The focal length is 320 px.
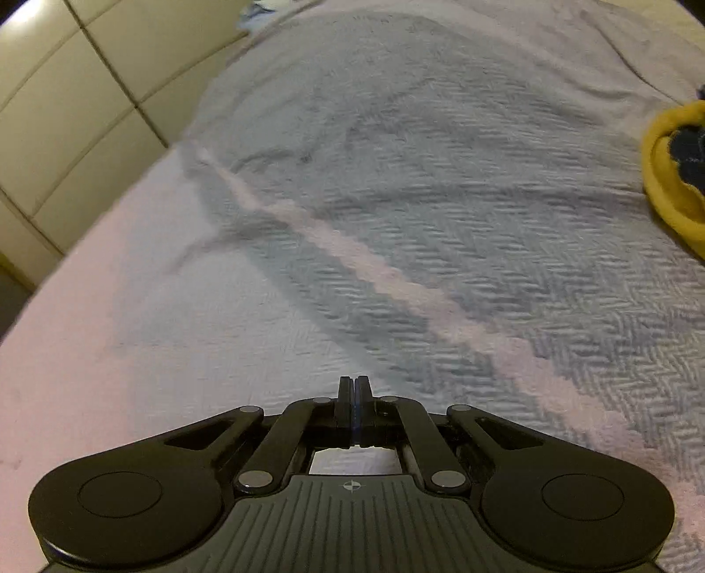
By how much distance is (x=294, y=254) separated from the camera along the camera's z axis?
11.42 inches

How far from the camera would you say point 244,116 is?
0.453 metres

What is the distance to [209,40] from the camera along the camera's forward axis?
1017 millimetres

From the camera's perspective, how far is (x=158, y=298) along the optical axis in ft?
1.138

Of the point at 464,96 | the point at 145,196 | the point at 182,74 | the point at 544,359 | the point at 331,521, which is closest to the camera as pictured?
the point at 331,521

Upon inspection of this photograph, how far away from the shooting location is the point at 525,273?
0.199m

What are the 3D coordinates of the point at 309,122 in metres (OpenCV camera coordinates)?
(-0.044, -0.220, 0.354)

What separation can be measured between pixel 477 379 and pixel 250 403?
0.514ft

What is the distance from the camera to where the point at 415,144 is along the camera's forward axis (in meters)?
0.287

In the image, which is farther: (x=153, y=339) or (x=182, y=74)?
(x=182, y=74)

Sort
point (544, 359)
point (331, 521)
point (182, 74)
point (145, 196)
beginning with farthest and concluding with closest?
point (182, 74), point (145, 196), point (544, 359), point (331, 521)

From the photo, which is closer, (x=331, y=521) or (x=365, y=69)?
(x=331, y=521)

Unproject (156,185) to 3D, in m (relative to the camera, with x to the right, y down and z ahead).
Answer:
(-0.429, -0.266, 0.614)

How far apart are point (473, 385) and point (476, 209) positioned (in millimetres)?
142

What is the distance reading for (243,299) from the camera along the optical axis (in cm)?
28.6

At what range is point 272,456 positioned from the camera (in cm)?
6.6

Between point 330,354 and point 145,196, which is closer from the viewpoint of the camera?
point 330,354

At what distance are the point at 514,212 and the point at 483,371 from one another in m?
0.134

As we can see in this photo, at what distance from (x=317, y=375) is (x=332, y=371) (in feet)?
0.037

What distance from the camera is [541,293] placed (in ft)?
0.615

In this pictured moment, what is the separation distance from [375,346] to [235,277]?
0.544 ft

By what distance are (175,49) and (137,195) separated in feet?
3.117

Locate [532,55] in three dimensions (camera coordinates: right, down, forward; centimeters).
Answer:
(21.1, -28.1, 24.3)
